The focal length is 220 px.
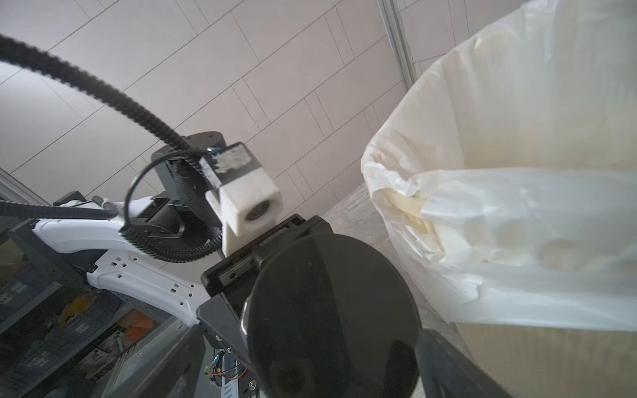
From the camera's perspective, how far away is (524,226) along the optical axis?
7.8 cm

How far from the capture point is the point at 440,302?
134 millimetres

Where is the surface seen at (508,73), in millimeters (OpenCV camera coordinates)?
(207, -133, 231)

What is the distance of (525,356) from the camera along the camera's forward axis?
0.594ft

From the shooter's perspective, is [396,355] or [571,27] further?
[571,27]

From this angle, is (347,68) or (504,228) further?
(347,68)

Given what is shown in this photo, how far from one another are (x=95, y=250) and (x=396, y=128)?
438 millimetres

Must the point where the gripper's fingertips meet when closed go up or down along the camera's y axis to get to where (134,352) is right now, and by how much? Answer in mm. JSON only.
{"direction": "down", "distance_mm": 393}

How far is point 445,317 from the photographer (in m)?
0.131

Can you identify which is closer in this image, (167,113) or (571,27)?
(571,27)

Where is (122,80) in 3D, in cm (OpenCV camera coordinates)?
(-44.9, -29.4, 53.8)

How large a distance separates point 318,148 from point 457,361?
0.693 m

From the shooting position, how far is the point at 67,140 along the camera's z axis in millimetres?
543

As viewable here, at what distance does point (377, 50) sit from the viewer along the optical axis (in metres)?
0.659

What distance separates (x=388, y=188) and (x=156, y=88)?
672mm

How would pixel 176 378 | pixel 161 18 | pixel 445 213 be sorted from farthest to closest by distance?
pixel 161 18 → pixel 445 213 → pixel 176 378

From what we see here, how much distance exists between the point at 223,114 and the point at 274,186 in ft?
1.913

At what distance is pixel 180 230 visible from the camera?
0.256 m

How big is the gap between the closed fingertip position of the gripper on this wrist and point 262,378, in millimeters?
27

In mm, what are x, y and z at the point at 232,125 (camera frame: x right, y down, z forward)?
(-220, -228, 639)

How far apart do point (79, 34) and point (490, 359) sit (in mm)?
895

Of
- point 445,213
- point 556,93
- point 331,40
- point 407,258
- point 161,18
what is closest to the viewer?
point 445,213

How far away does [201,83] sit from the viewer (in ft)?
1.916

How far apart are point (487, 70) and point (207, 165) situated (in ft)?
0.961

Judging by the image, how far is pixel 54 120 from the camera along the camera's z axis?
524mm

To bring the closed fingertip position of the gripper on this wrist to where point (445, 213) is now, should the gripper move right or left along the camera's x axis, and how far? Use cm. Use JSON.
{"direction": "right", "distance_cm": 5.7}

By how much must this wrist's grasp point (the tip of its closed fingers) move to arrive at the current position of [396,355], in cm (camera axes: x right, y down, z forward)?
(4.0, 1.2, 0.8)
